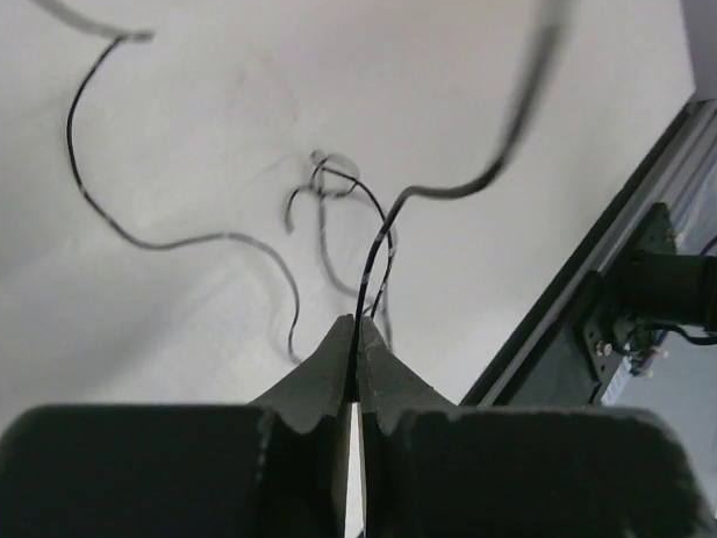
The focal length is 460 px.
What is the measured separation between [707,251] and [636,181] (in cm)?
20.8

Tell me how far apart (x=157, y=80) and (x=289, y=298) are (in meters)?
0.11

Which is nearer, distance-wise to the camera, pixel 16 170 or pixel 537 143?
pixel 16 170

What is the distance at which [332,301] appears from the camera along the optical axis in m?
0.23

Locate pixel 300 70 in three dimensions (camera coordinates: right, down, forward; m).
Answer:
(-0.028, -0.094, 0.216)

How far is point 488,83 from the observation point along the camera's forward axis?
0.30 m

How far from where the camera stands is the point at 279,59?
209 millimetres

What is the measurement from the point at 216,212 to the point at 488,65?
0.21 meters

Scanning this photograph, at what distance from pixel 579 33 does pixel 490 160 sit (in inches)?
6.23

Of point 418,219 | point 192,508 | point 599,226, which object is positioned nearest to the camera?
point 192,508

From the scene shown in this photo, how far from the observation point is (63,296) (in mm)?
163

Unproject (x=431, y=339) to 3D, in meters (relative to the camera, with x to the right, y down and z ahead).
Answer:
(0.045, 0.044, 0.281)

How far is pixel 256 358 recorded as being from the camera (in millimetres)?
211

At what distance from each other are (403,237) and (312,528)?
0.699 feet

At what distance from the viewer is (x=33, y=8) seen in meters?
0.15

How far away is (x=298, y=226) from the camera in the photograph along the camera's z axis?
22.0 centimetres

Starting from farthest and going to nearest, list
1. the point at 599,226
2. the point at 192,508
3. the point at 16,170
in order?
1. the point at 599,226
2. the point at 16,170
3. the point at 192,508

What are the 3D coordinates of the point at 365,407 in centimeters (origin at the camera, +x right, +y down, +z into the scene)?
(0.1, 2.3, 7.7)

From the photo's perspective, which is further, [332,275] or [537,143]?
[537,143]

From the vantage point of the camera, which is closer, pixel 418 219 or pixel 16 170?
pixel 16 170

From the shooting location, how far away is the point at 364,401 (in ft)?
0.26

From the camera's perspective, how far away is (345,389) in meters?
0.09

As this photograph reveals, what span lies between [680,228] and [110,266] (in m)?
0.56
